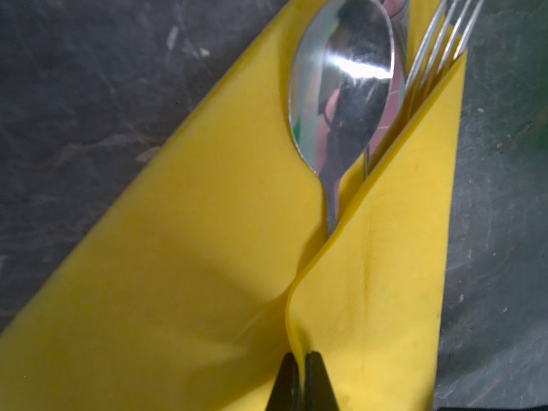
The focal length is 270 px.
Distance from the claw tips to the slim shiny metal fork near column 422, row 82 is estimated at 10.9 cm.
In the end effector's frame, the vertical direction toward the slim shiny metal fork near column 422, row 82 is up.
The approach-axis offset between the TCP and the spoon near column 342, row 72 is 2.8 cm.
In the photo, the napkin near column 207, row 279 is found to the left of the gripper.
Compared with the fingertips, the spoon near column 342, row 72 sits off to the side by 1.4 cm to the right.
